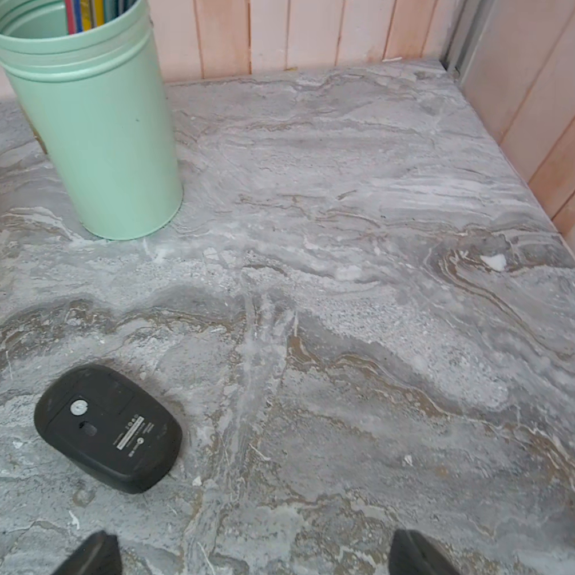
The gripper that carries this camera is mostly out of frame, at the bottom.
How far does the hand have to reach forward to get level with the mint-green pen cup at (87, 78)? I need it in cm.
About 23.7 cm.
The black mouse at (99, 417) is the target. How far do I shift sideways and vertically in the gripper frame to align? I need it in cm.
10.7 cm to the left, then 7.3 cm down.
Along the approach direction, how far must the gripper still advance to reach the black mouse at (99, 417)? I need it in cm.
About 14.1 cm.
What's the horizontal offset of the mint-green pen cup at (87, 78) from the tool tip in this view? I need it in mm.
116 mm to the left.
